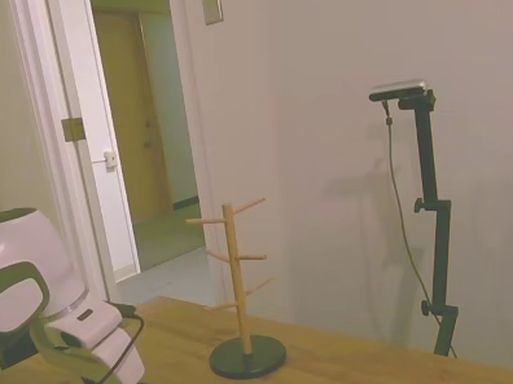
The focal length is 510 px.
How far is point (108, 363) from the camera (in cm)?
62.8
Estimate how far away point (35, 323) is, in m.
0.640
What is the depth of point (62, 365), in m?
0.732
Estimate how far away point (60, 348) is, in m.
0.671
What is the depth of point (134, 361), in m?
0.654
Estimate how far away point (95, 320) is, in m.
0.635
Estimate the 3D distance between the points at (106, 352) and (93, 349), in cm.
1.6
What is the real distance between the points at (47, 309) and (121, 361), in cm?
11.2
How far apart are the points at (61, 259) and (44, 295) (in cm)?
5.6
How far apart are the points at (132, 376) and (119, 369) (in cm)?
2.4
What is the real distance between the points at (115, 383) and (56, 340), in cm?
9.4
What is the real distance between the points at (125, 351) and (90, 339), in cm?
5.1
